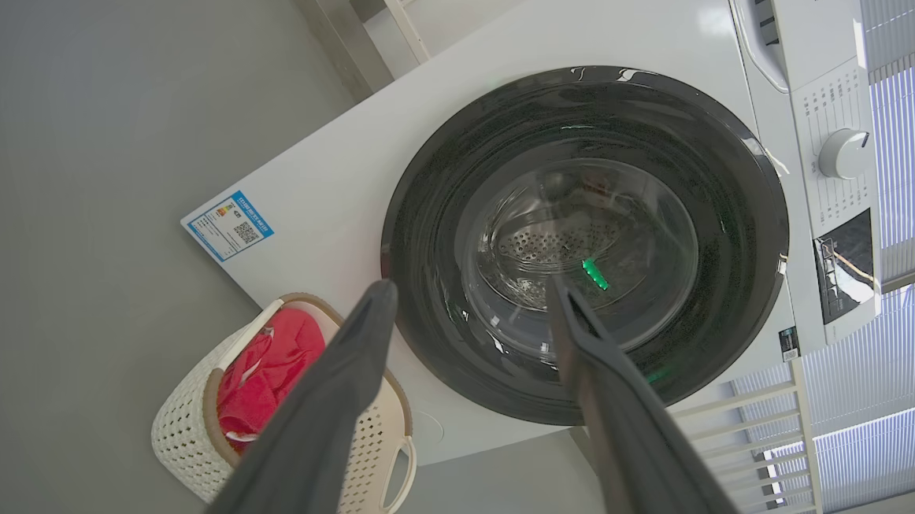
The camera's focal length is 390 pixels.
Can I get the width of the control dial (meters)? approximately 0.057m
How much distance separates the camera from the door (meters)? approximately 0.416m
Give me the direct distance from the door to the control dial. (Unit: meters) approximately 0.399m
